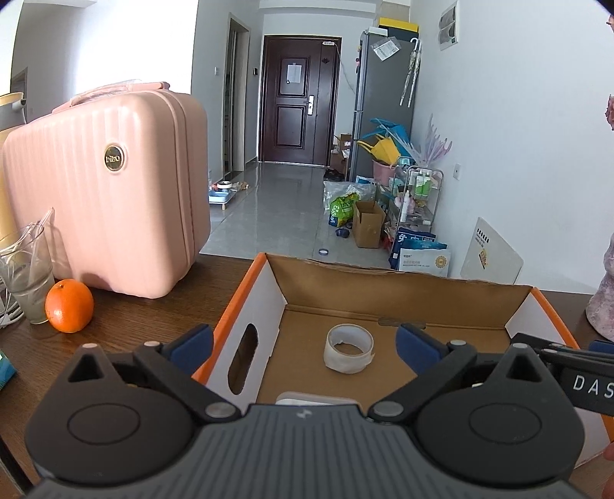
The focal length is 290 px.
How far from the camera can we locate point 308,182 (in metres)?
3.539

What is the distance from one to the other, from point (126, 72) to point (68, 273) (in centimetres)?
271.9

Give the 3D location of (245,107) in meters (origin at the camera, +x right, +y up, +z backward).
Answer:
(-0.802, 1.978, -3.415)

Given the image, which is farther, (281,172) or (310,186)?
(281,172)

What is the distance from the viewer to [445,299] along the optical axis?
28.8 cm

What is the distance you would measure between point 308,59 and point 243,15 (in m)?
1.262

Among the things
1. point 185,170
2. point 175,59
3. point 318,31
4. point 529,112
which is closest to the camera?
point 185,170

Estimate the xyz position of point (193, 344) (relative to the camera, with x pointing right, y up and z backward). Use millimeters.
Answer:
(-48, -38, -111)

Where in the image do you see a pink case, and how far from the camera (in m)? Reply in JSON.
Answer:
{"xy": [111, 184], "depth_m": 0.223}

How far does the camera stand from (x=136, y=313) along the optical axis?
28.4cm

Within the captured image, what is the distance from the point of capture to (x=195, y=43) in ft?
5.996

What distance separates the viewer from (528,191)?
0.805 m

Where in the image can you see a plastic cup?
(27, 277)

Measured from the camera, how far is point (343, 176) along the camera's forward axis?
3.476 m

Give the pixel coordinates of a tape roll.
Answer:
(348,348)

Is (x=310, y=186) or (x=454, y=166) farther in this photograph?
(x=310, y=186)

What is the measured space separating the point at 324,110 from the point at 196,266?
13.778 feet

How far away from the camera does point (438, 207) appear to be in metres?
1.715

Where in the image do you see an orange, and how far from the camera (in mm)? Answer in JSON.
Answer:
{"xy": [69, 306], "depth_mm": 224}

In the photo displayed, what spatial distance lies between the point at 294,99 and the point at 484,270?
3.825 m

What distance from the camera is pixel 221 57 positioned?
2408mm
